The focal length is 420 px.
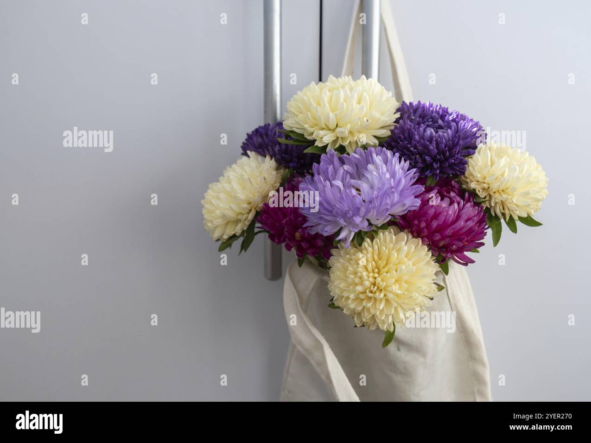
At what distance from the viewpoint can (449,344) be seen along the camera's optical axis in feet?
1.65

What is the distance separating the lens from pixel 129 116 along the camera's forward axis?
0.57 metres

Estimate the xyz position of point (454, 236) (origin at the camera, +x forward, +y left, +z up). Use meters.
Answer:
(0.37, -0.14, -0.01)

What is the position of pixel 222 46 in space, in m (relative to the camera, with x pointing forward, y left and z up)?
(0.55, 0.10, 0.23)

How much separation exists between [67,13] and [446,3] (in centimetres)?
49

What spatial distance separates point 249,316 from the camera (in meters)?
0.60

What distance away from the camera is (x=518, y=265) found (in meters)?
0.57

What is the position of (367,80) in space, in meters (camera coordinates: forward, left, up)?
(0.47, -0.08, 0.16)

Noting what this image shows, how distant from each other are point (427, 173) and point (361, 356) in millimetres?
245

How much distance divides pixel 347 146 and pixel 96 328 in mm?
450

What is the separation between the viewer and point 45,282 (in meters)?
0.60

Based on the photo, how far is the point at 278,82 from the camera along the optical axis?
53 centimetres

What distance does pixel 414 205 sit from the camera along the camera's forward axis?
0.36 meters

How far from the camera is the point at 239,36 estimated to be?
55cm

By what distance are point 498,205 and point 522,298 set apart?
243mm

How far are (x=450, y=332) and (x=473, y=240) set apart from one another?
16 centimetres

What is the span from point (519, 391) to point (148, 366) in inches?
20.8

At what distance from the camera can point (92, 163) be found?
1.90 ft
